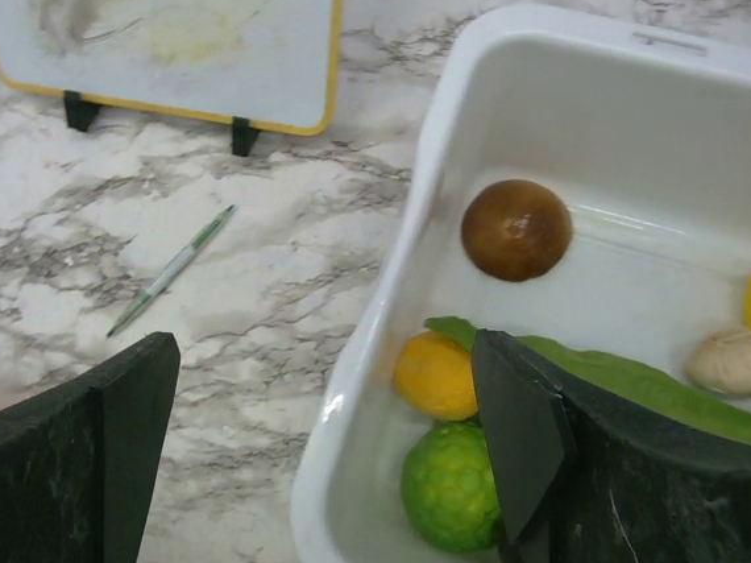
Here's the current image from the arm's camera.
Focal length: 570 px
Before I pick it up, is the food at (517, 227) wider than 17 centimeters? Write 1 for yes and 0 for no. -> 0
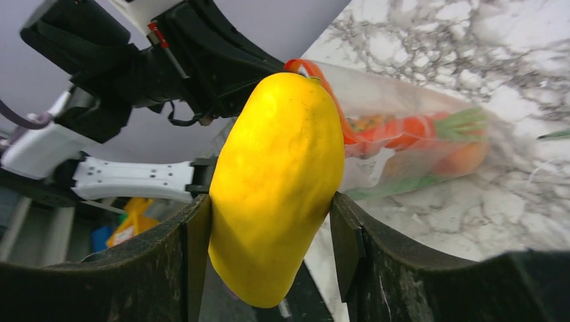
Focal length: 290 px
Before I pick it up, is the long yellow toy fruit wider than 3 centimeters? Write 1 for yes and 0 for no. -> 1
